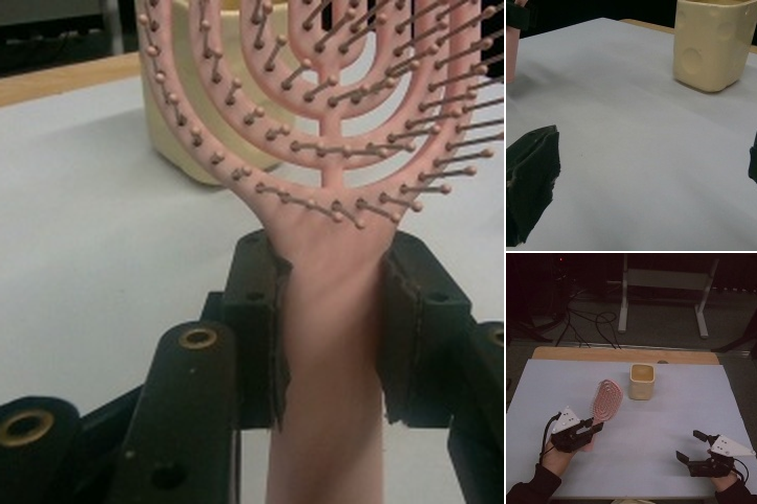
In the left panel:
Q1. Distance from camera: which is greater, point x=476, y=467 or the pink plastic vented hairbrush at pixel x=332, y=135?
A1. the pink plastic vented hairbrush at pixel x=332, y=135

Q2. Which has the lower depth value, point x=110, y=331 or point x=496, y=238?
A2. point x=110, y=331

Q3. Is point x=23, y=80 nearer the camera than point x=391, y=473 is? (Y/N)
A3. N

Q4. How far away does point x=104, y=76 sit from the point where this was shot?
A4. approx. 463 millimeters

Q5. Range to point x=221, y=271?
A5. approx. 250 millimeters

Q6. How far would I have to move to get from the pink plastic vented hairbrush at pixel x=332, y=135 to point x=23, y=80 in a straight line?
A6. approx. 448 millimeters

